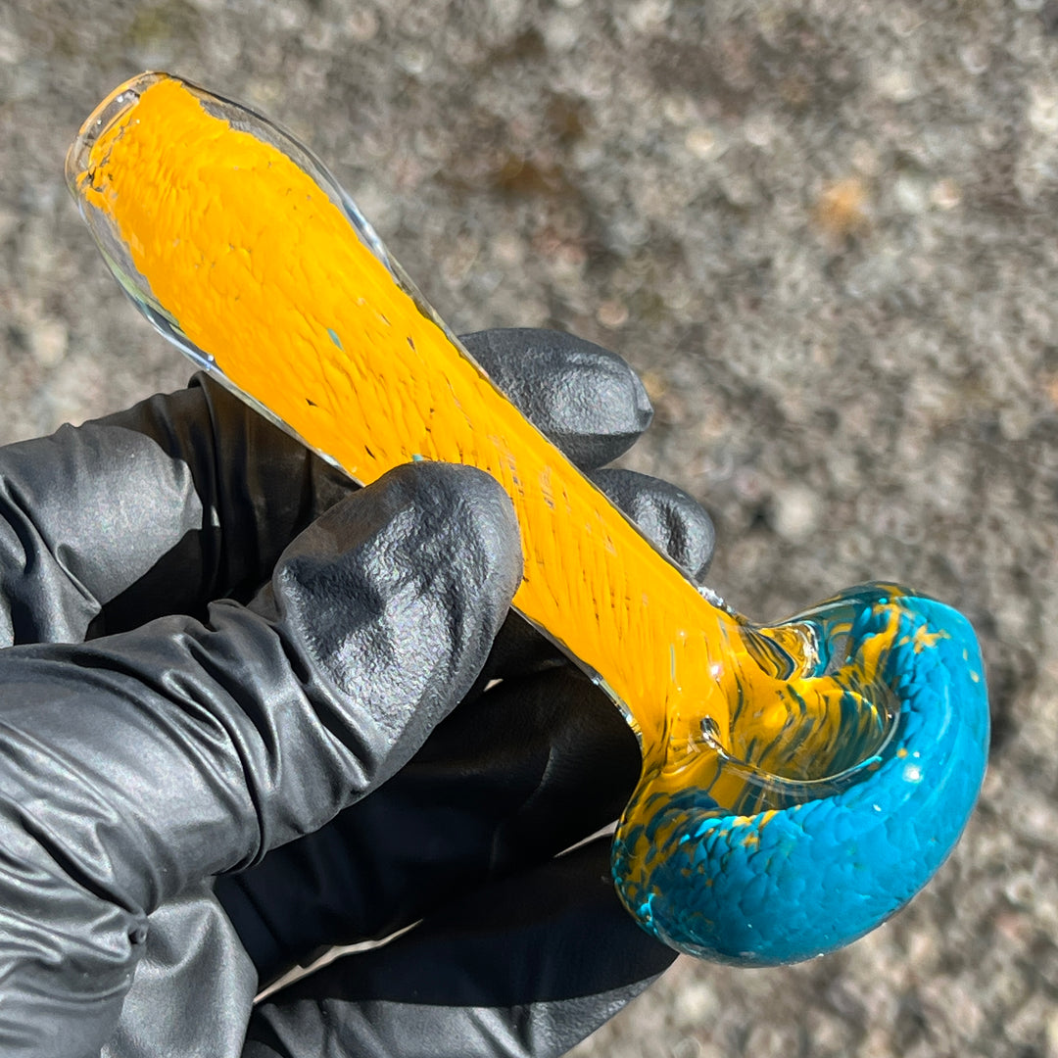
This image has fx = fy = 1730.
Question: Compute the depth of the glass pipe at x=696, y=683 in camera coordinates. Answer in a sentence.
Answer: The distance from the camera to the glass pipe at x=696, y=683 is 16.2 cm.

Question: If I drew a straight line from the glass pipe at x=696, y=683 to the spot at x=443, y=642, how long would it be? Answer in a sentence.
Answer: The distance from the glass pipe at x=696, y=683 to the spot at x=443, y=642 is 2.7 cm.

Question: I need to know: is the spot at x=443, y=642 over 30 cm from the camera? Yes or no?
Answer: No.

Question: Compute the depth of the spot at x=365, y=388 in camera coordinates. Answer in a sentence.
Answer: The spot at x=365, y=388 lies at roughly 15.3 cm from the camera.

Question: Does the spot at x=226, y=352 lie beyond 6 cm of the camera? Yes or no?
Answer: Yes.

